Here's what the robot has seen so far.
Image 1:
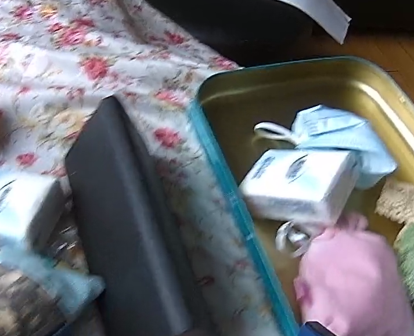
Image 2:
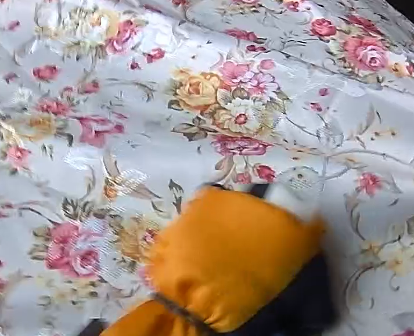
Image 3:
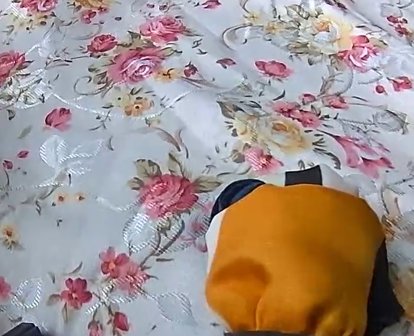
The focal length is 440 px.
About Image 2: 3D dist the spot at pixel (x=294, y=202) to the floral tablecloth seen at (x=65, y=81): 5.3 in
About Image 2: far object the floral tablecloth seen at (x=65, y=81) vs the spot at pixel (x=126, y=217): the floral tablecloth seen at (x=65, y=81)
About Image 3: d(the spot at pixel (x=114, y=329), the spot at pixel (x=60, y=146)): 3.2 in
